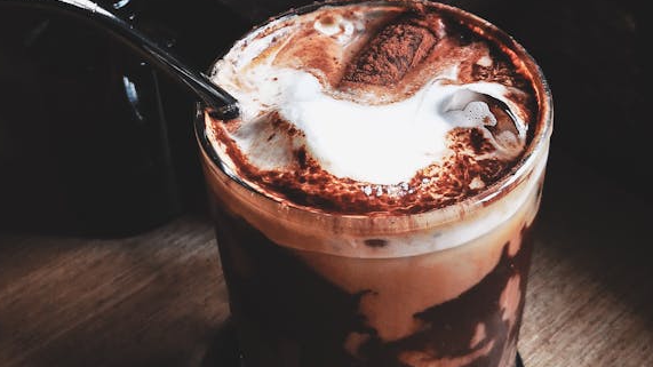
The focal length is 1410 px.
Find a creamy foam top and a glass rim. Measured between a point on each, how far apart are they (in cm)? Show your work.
Creamy foam top: pixel (374, 108), depth ≈ 35.6 cm
Glass rim: pixel (404, 217), depth ≈ 32.3 cm
Offset in the image plane ≈ 2.4 cm
Depth offset = 35.6 − 32.3 = 3.3 cm
Total distance = √(offset in the image plane² + depth offset²) = √(2.4² + 3.3²) = 4.1 cm
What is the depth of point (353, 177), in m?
0.34
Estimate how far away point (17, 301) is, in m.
0.44
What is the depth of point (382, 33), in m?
0.38
